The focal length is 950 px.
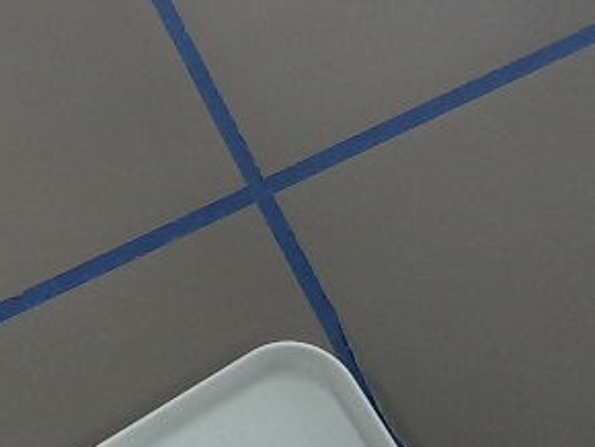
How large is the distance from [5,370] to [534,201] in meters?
0.277

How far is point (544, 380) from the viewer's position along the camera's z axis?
470 mm

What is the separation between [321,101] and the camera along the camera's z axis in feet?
1.671

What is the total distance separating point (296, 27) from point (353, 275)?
0.142 meters

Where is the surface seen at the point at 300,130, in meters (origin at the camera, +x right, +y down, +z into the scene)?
(0.002, -0.049, 0.504)

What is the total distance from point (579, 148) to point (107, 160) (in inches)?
9.66

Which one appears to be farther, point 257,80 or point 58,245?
point 257,80

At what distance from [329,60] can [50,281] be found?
0.189m

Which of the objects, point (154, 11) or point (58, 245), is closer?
point (58, 245)

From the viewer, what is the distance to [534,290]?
483mm

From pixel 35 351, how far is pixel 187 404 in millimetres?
80

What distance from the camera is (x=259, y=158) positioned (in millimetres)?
498

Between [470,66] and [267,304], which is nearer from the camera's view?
[267,304]

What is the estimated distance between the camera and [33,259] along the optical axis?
0.477m

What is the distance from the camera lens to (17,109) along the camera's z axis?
0.501 metres

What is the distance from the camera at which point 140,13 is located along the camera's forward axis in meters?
0.521

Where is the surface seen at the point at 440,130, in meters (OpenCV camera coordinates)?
(0.074, -0.049, 0.507)

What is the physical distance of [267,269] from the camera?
481 millimetres

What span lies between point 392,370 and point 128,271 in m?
0.139

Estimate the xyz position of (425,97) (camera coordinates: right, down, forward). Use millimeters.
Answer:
(68, -67, 512)

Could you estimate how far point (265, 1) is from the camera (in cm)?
52.6
